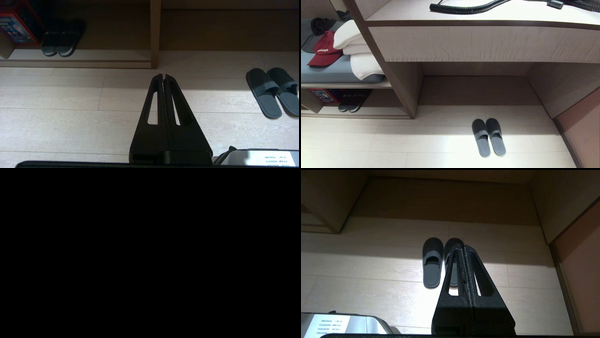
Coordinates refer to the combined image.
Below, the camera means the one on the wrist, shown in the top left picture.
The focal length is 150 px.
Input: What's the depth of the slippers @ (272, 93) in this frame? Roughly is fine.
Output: About 30 inches.
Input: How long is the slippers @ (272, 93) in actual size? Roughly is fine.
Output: About 11 inches.
